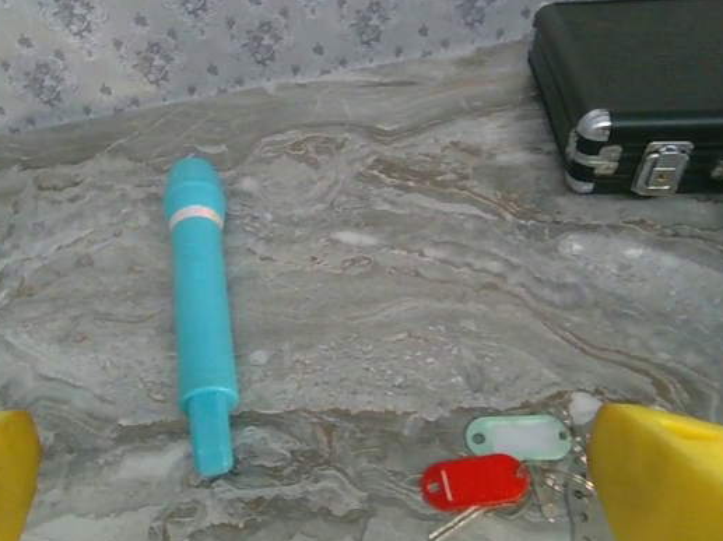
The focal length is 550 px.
Query: Would you need to add to the red tag at 473,481's x-coordinate to reach the centre's x?
[A] yes [B] no
Result: [B] no
Query: If the red tag at 473,481 were pushed sideways toward the image's middle, would it go left or right?
[A] left [B] right
Result: [A] left
